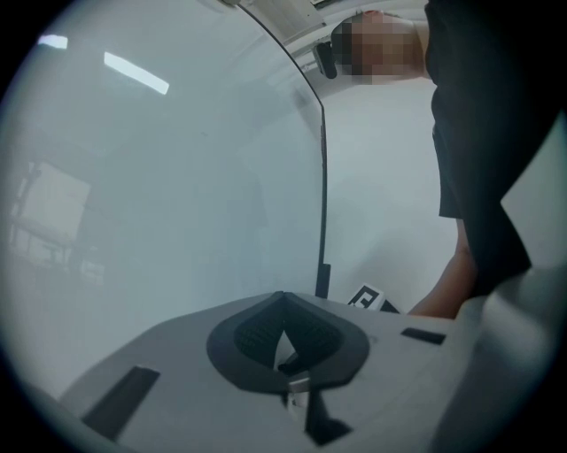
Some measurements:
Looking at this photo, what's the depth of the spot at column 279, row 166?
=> 7.8 in.
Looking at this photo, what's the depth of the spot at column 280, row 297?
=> 3.9 in.
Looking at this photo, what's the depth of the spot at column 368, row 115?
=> 26.0 in.
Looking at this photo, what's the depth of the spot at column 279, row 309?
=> 3.8 in.
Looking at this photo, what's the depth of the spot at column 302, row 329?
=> 3.1 in.
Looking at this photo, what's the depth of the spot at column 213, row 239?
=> 4.5 in.
